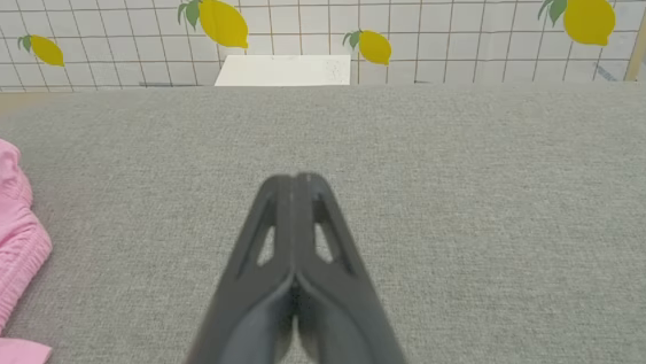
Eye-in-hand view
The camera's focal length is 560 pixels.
What distance separates pixel (142, 295) from the camera (centimeters)?
Approx. 27.9 centimetres.
i need the depth for pixel (594, 149)
Report lengths in centimeters.
Approx. 36.3 centimetres.
the camera and pixel (38, 239) less than 50 centimetres apart?
Yes.
